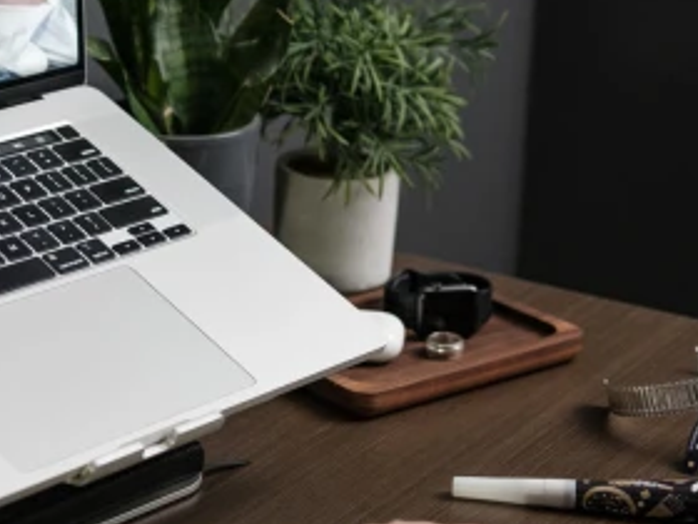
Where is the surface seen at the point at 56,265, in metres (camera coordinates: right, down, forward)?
(-0.17, 0.00, 1.12)

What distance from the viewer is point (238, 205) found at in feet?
4.33

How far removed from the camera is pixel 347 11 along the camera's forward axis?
1.38 meters

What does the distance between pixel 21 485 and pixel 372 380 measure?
0.34 metres

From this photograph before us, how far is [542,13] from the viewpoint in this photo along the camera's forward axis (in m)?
2.25

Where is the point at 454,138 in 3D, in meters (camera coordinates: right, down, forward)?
(0.08, -0.09, 1.49)

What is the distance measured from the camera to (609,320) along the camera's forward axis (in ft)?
4.70

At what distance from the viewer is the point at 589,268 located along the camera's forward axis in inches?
91.2

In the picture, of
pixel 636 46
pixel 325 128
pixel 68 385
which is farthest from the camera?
pixel 636 46

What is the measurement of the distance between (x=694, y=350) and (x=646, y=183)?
91 cm

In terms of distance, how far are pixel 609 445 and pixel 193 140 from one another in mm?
330

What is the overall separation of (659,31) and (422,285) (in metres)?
0.94

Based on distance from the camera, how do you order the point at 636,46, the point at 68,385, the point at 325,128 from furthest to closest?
the point at 636,46 > the point at 325,128 > the point at 68,385

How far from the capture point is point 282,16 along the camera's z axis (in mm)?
1331

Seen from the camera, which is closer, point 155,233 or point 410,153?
point 155,233

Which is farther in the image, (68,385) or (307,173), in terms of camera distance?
(307,173)

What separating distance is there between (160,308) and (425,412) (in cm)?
22

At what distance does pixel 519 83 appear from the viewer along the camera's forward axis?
7.36 feet

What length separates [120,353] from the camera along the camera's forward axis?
42.5 inches

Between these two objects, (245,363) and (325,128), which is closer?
(245,363)

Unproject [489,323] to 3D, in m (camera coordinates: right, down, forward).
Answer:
(0.10, 0.04, 1.38)

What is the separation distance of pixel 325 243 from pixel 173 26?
0.65 feet

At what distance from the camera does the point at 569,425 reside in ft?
4.13
